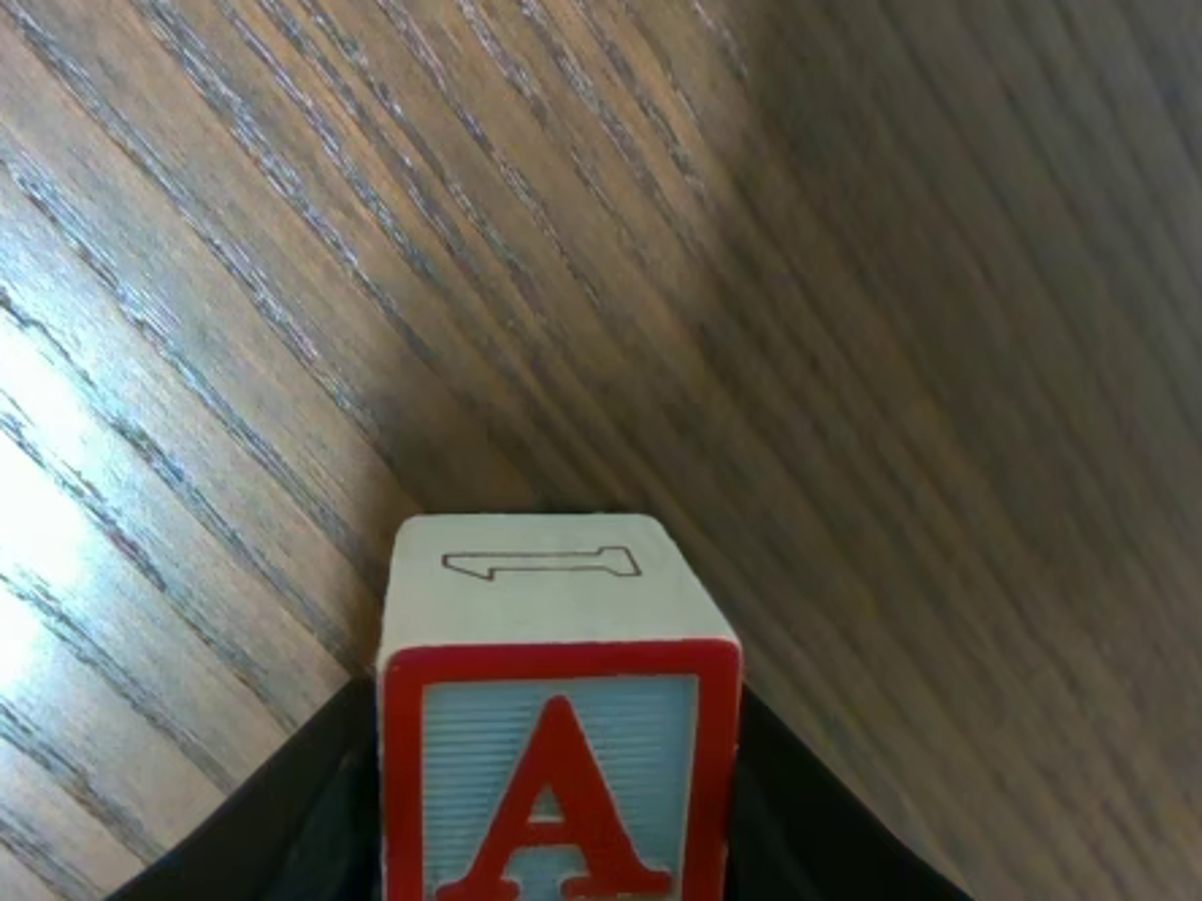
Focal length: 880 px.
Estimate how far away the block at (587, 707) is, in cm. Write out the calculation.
True size ~ 3.0 cm
Endpoints: (380, 707), (737, 707)
Size in the image = 737 - 380 = 357 px
Depth = focal length * true size / size in the image = 880 * 3.0 / 357 = 7.4 cm
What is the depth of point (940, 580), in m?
0.113
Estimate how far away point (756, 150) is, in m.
0.096
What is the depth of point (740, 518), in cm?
10.6
